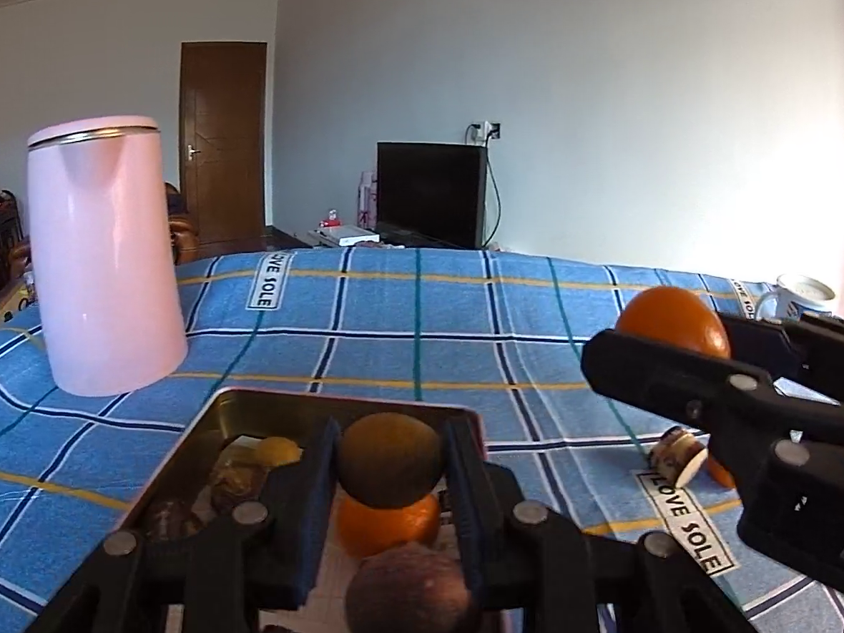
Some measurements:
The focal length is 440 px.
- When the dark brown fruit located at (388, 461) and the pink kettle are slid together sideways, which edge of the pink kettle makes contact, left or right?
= right
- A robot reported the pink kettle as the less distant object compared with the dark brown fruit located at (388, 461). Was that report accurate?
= no
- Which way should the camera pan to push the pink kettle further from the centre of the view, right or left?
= right
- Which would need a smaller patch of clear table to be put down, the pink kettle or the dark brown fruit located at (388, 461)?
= the dark brown fruit
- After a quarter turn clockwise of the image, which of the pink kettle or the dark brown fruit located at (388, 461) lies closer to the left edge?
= the dark brown fruit
